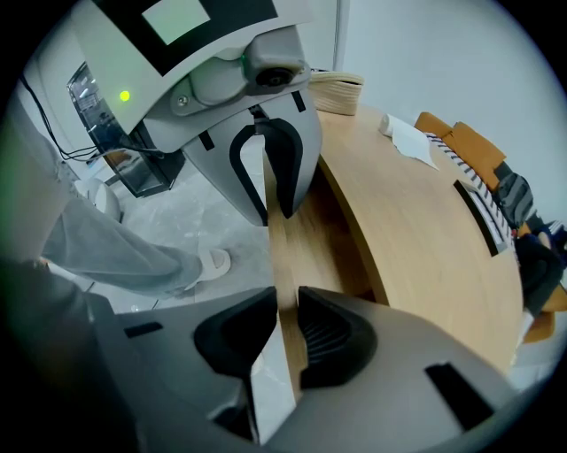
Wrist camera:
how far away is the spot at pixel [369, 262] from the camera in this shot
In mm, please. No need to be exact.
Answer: 90
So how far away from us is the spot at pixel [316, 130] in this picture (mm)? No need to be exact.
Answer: 90
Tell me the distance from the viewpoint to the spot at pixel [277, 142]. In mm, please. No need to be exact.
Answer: 107
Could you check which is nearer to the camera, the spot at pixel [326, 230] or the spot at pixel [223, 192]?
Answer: spot at pixel [223, 192]
